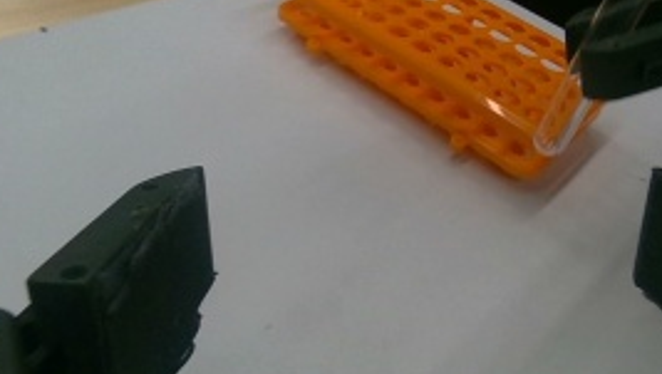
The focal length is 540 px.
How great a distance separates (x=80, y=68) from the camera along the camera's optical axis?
0.371 metres

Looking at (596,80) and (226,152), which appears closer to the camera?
(596,80)

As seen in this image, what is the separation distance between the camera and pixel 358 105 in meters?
0.386

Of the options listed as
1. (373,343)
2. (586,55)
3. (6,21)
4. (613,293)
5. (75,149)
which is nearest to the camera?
(586,55)

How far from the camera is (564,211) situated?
33.6 cm

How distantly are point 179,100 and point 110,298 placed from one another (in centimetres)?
31.0

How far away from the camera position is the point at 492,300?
28.1 cm

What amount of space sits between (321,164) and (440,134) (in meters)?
0.093

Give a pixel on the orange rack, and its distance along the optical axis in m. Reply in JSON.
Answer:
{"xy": [427, 28], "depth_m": 0.386}

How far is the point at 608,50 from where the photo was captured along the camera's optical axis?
0.185 meters

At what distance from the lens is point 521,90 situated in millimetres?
353

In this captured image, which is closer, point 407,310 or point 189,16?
point 407,310

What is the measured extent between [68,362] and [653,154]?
1.415 ft

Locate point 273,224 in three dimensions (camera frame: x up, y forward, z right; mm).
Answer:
(-20, 299, -31)

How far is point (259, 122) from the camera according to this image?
35.8 cm

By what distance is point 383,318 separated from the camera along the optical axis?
0.872 ft

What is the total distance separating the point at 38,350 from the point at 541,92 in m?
0.334

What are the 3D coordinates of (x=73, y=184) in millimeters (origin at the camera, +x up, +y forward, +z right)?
(1, 300, -139)
